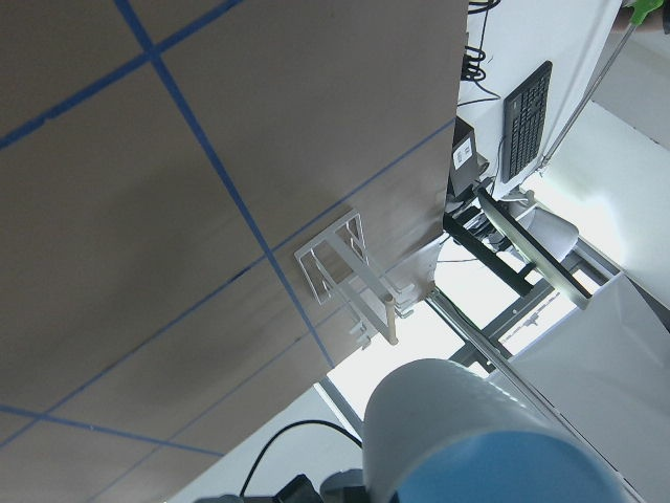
Identify whichever of the spot at pixel (507, 43) and the spot at pixel (228, 212) lies farther from the camera. Answer in JSON. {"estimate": "spot at pixel (507, 43)"}
Is the gap between the camera and the spot at pixel (386, 154) smaller than 30 centimeters? Answer in JSON. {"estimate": false}
Between the spot at pixel (191, 399) and the spot at pixel (545, 157), which is further from where the shot was taken? Answer in JSON. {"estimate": "spot at pixel (545, 157)"}
If you stretched a string from the spot at pixel (15, 397) straight to the spot at pixel (545, 157), how long would it be? Measure in cm. Answer in JSON. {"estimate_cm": 161}
Let me know the depth of the spot at pixel (437, 50). Measure in cm. Answer in JSON. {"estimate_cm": 67}
